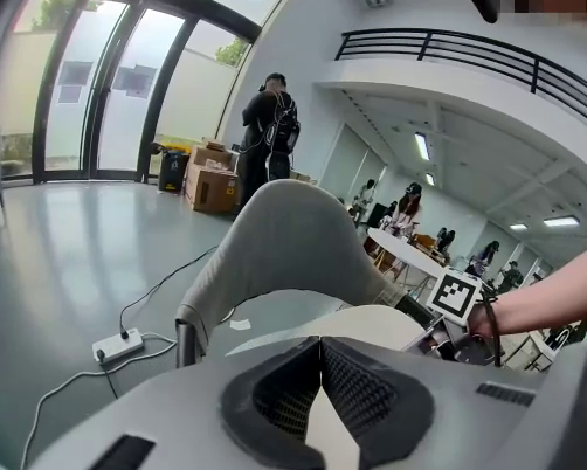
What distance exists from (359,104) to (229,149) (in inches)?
109.54

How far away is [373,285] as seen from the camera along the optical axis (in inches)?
16.77

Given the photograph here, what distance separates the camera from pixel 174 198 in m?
2.065

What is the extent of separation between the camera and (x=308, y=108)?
2.813m

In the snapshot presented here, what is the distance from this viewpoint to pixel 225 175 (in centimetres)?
198.3

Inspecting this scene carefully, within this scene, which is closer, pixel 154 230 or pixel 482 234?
pixel 154 230

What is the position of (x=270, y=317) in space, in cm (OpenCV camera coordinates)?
(-14.0, 47.3, 96.0)

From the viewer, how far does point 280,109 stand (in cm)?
148.0

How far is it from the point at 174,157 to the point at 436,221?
251.68 inches

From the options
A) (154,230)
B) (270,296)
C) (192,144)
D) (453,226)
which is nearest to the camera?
(270,296)

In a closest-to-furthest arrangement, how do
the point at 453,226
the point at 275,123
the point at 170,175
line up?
1. the point at 275,123
2. the point at 170,175
3. the point at 453,226

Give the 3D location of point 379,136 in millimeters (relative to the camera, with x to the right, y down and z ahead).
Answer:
(2301, -2816, 4273)

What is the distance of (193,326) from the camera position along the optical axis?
0.545ft

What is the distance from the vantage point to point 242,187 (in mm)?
1908

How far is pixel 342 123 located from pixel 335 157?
768mm

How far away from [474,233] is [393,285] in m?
5.927

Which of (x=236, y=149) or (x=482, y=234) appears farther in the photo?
(x=482, y=234)

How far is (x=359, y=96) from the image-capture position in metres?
2.783

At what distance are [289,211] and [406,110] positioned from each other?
3488mm

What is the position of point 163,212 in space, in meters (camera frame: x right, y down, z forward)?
(-1.339, -0.251, 1.647)

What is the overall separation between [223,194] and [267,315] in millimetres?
1621

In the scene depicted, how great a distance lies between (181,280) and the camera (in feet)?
3.202

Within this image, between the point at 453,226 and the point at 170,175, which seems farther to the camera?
the point at 453,226
